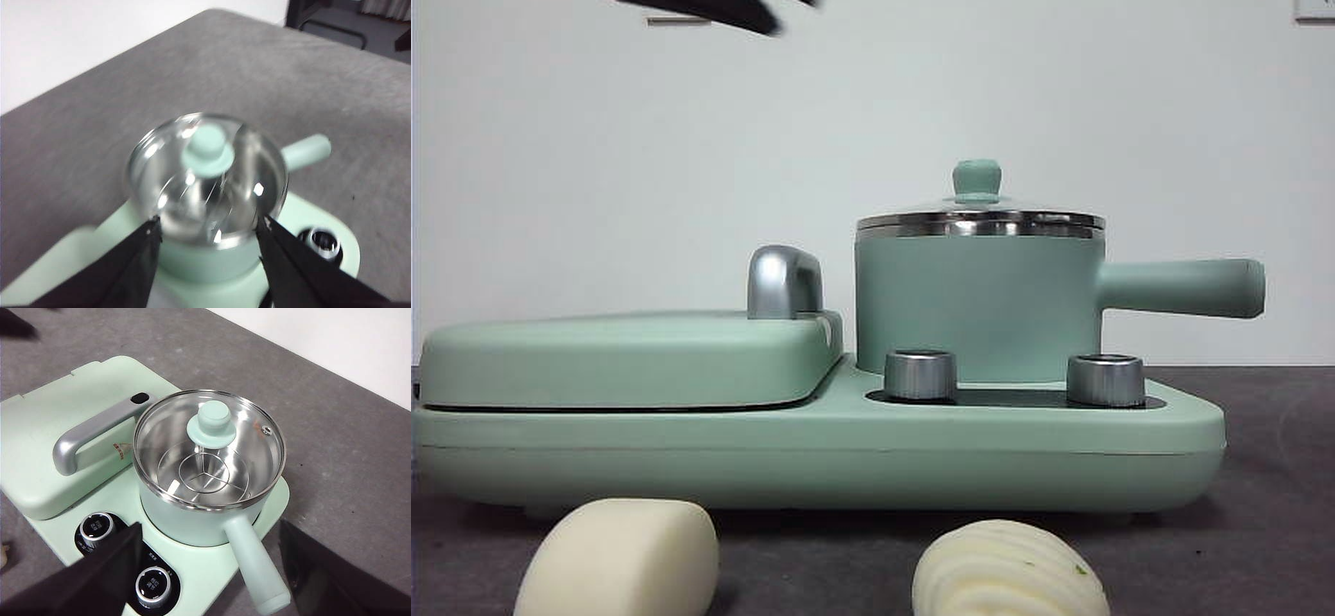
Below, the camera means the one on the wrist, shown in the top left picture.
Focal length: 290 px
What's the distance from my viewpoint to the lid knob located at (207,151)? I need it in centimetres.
about 26.1 centimetres

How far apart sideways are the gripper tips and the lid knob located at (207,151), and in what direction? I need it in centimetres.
left: 0.4 centimetres

